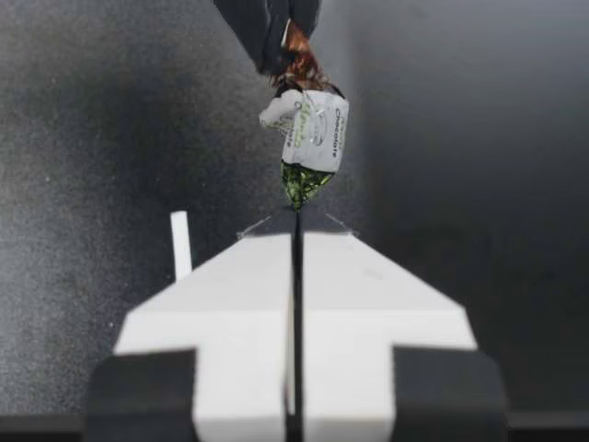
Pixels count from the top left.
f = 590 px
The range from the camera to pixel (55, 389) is 30 cm.
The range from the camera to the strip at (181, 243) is 33 cm.
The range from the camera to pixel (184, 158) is 34 cm.
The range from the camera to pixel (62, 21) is 34 cm.
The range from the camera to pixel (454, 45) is 40 cm.
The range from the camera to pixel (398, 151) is 37 cm.
